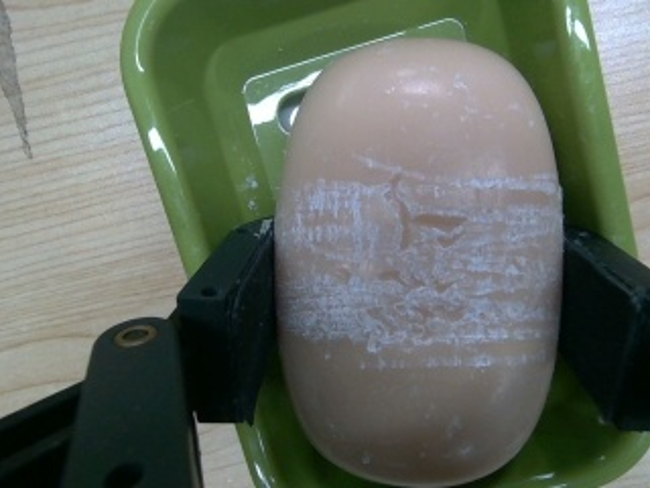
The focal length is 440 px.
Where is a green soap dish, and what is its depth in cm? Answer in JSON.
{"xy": [224, 57], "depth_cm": 11.4}
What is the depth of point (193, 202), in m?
0.096
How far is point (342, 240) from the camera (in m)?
0.069
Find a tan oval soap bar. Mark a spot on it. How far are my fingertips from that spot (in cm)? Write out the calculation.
Where the fingertips would meet: at (403, 273), depth ≈ 11.4 cm
Tan oval soap bar: at (421, 214), depth ≈ 6.6 cm
Forward = object depth - fingertip depth = 6.6 - 11.4 = -4.8 cm
Right of the fingertips ≈ -0.1 cm
Down from the fingertips ≈ -1.2 cm
Distance = √(forward² + right² + down²) = √((-4.8)² + (-0.1)² + (-1.2)²) = 4.9 cm
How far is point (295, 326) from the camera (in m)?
0.076
